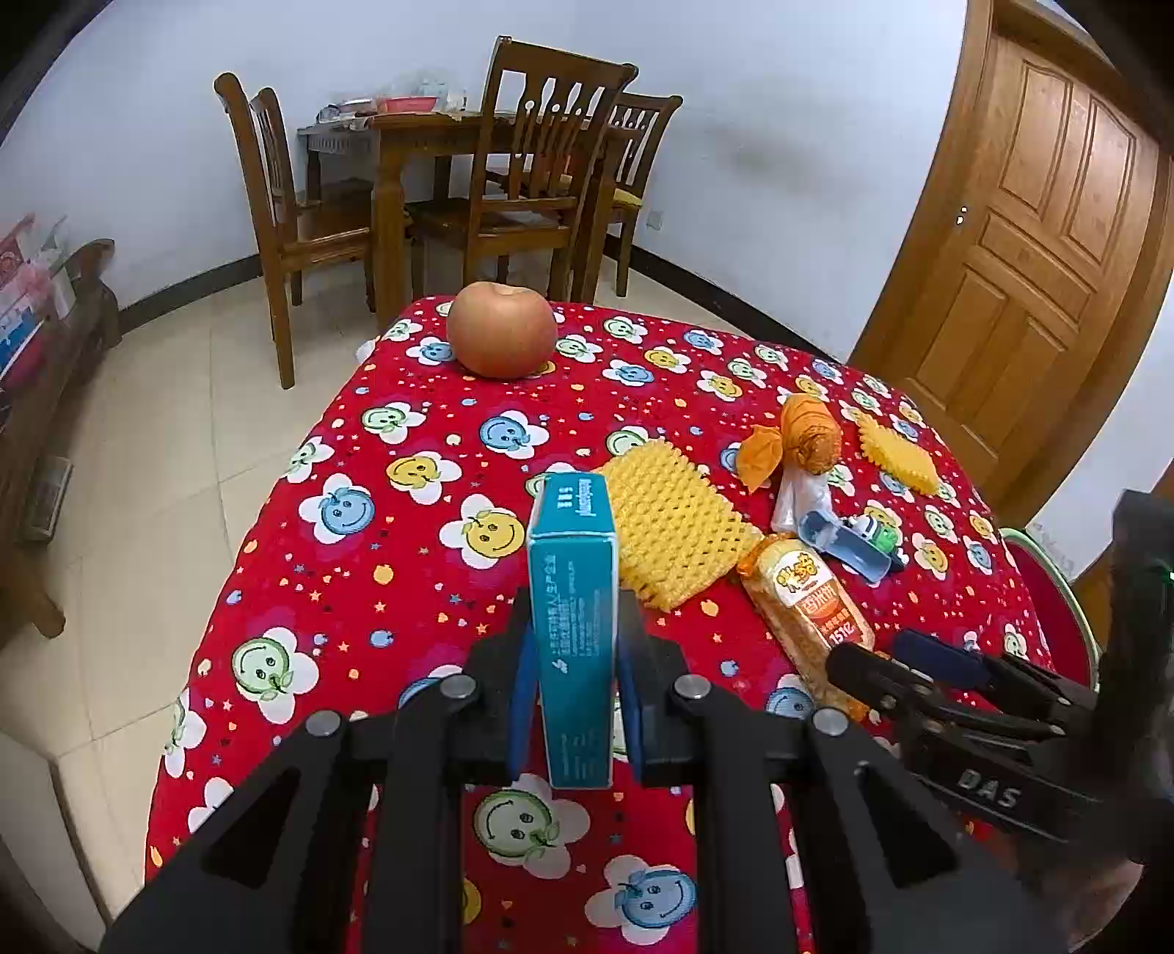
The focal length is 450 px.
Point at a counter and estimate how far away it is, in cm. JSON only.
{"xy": [353, 588], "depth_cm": 17.1}
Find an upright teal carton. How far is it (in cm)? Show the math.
Pixel: (574, 588)
Opposite edges: (533, 630), (615, 630)
Span in the image = 615 - 533 = 82 px
Actual span ≈ 1.8 cm
Depth = focal length * actual span / span in the image = 450 * 1.8 / 82 = 9.9 cm
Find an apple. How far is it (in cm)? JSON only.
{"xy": [501, 329], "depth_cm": 26.8}
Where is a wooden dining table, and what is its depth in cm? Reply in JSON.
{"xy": [441, 129], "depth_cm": 75.4}
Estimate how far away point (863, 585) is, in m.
0.217
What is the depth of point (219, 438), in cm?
93.9
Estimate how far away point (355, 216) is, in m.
1.240
